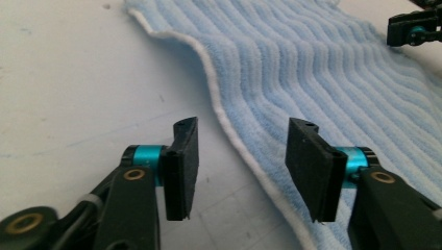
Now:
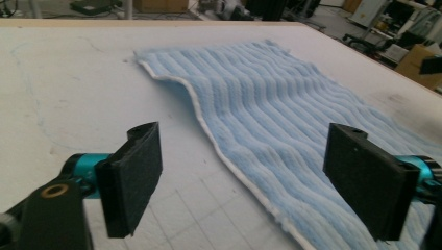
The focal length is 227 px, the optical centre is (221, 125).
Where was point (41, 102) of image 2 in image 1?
out of view
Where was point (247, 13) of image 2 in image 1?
out of view
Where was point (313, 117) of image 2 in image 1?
[376, 104]
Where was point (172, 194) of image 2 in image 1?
hidden
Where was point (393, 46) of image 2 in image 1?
out of view
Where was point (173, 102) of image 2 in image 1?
[177, 76]
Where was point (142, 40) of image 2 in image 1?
out of view
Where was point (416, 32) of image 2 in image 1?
out of view
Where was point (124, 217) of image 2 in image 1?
on the gripper
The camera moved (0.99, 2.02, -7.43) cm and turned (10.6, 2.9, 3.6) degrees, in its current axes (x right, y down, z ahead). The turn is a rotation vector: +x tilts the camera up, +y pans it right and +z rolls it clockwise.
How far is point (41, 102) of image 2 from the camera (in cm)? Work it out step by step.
In image 1: out of view, so can't triangulate
Depth ≈ 17.9 cm
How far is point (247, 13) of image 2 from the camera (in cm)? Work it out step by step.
In image 1: out of view, so can't triangulate
Depth ≈ 232.0 cm
